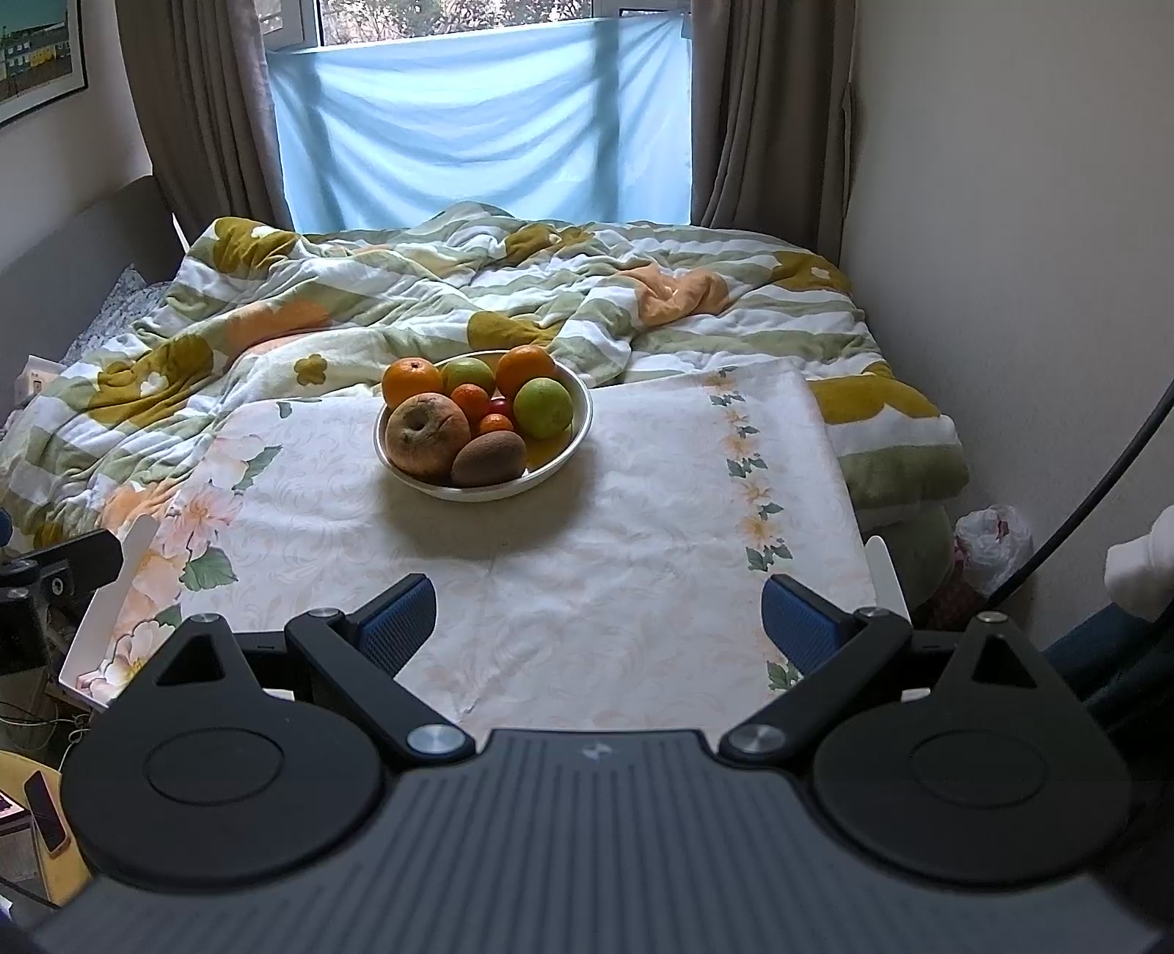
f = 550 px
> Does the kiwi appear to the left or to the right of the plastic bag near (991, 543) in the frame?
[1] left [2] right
[1]
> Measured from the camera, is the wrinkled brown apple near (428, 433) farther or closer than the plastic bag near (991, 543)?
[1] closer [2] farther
[1]
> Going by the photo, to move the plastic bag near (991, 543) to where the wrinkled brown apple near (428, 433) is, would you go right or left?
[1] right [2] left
[2]
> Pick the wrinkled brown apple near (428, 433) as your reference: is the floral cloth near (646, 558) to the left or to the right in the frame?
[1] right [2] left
[1]
